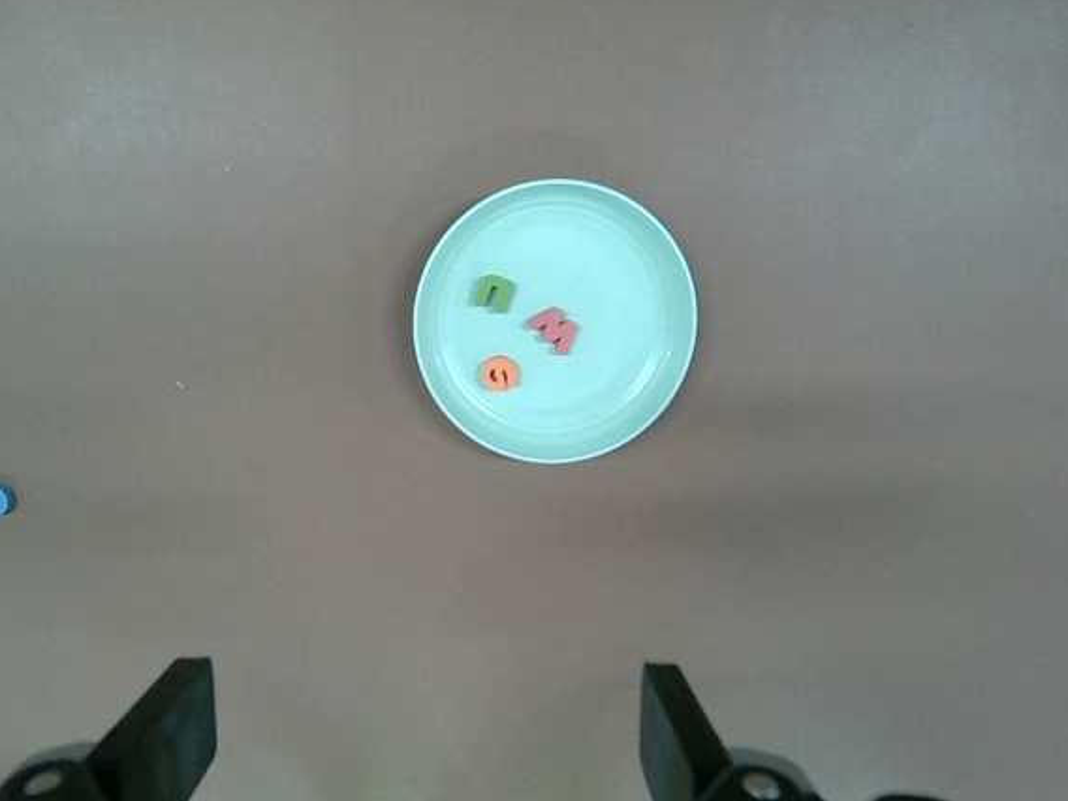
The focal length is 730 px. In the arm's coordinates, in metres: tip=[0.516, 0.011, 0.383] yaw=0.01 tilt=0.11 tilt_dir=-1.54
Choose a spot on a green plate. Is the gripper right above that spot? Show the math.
Green plate: at (636, 262)
Where the gripper would land: (460, 379)
Offset right in the picture ≈ 0.125 m
Offset up in the picture ≈ 0.084 m
Picture right, in the arm's axes = (cos(yaw), sin(yaw)) = (cos(0.01), sin(0.01)) = (1.000, 0.010)
Picture up, in the arm's axes = (-sin(yaw), cos(yaw)) = (-0.010, 1.000)
Move = offset right × picture right + offset up × picture up = 0.125 × (1.000, 0.010) + 0.084 × (-0.010, 1.000) = (0.124, 0.085) m
New position = tip + move = (0.516, 0.011) + (0.124, 0.085) = (0.640, 0.096) m
Length of the move = √(0.124² + 0.085²) = 0.150 m
Lined up (within 0.02 m)? 0.150 ≥ 0.02, so no
